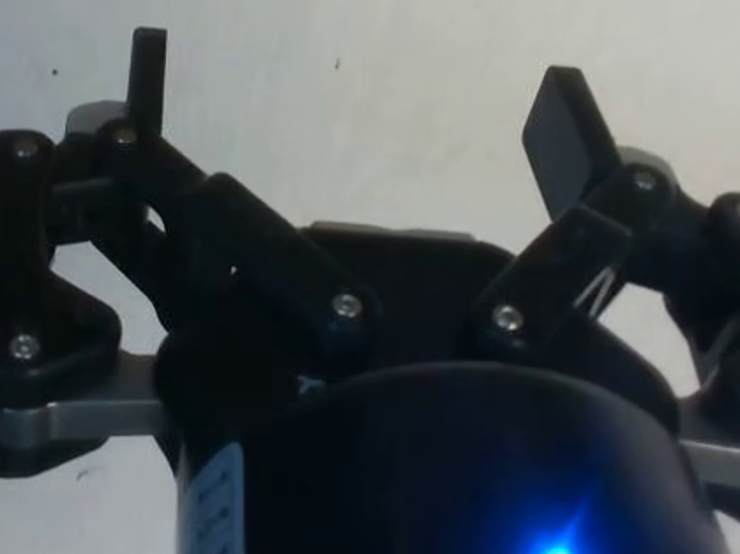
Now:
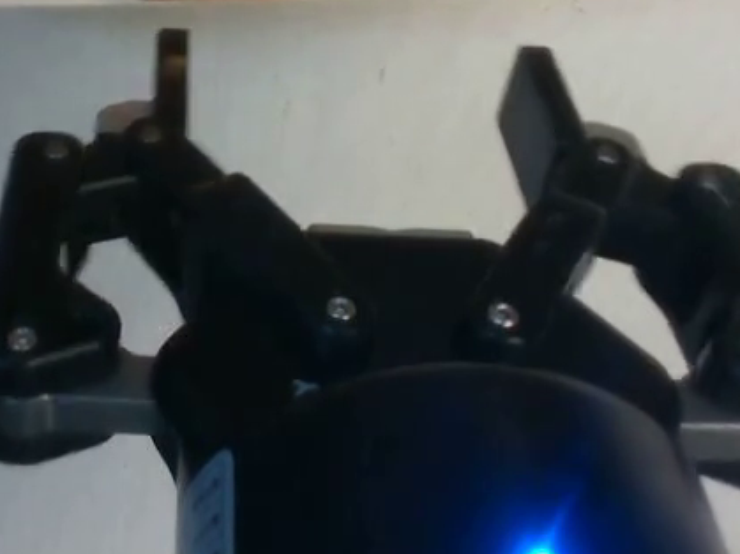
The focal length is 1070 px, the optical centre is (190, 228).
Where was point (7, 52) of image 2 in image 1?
out of view
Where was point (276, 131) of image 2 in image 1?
out of view
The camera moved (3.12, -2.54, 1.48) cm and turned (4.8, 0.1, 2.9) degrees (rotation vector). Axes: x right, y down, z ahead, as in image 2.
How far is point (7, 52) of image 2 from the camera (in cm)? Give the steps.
In image 1: out of view, so can't triangulate
Depth by eye ≈ 40.9 cm
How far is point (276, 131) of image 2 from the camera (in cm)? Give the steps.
In image 1: out of view, so can't triangulate
Depth by eye ≈ 42.4 cm
